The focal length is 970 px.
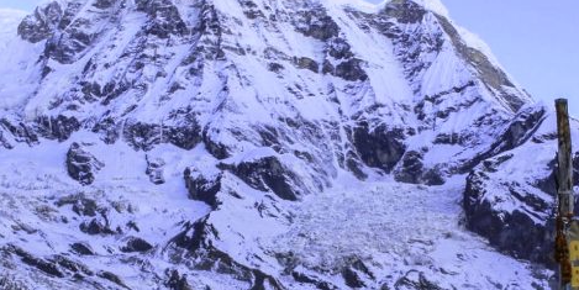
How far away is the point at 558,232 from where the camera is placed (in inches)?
837

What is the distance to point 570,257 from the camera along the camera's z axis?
838 inches

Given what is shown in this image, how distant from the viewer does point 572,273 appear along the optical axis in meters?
21.2

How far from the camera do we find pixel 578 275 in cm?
2126

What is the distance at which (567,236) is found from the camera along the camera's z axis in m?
21.4

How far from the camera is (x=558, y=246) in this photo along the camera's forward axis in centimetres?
2102

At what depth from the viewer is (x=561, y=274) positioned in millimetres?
20983
